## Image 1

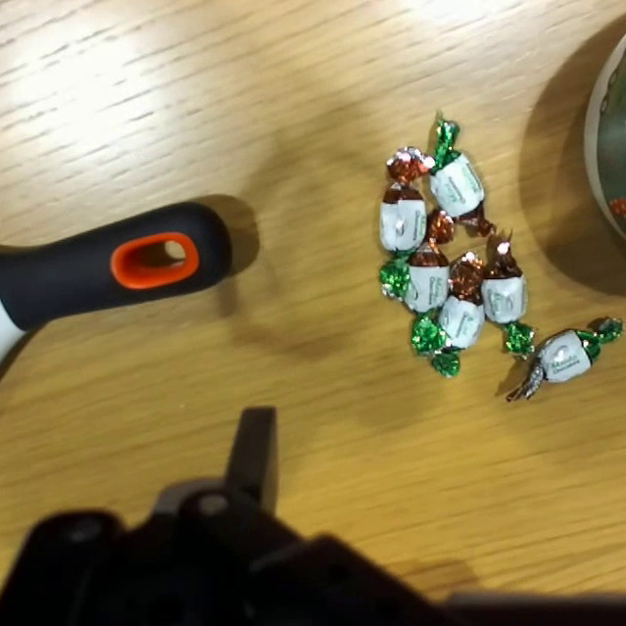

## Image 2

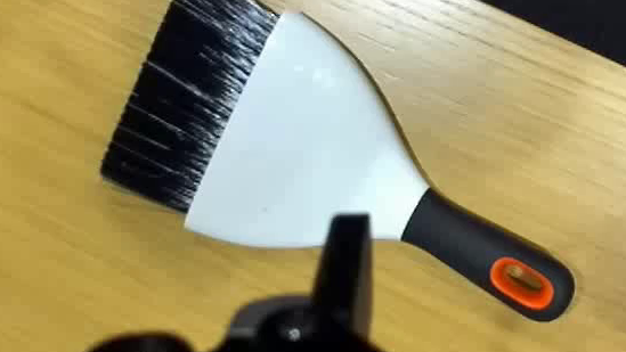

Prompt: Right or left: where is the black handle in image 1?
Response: left

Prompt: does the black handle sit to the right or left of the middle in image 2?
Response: right

